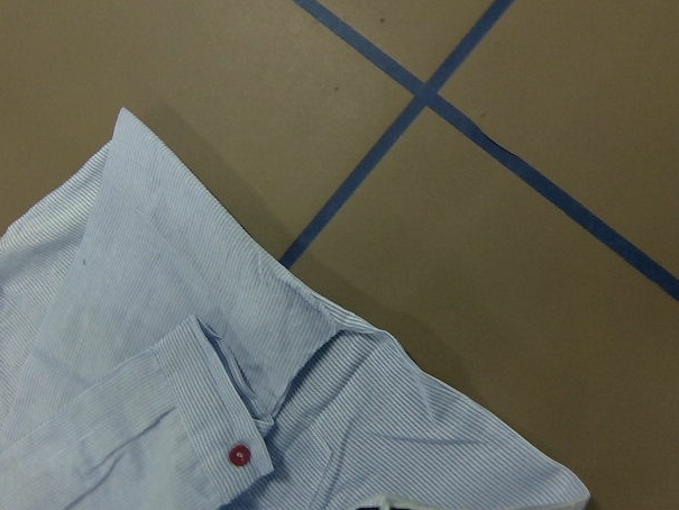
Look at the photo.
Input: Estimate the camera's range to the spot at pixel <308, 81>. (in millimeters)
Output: It's about 361 millimeters away.
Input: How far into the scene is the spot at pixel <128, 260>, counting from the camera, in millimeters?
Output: The spot at pixel <128, 260> sits about 380 millimeters away.
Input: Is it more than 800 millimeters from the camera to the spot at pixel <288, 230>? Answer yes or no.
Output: no
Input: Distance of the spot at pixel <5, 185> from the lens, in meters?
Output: Approximately 0.421 meters.
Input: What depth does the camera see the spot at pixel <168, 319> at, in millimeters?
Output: The depth is 363 millimeters.
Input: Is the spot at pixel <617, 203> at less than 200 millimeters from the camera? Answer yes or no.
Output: no
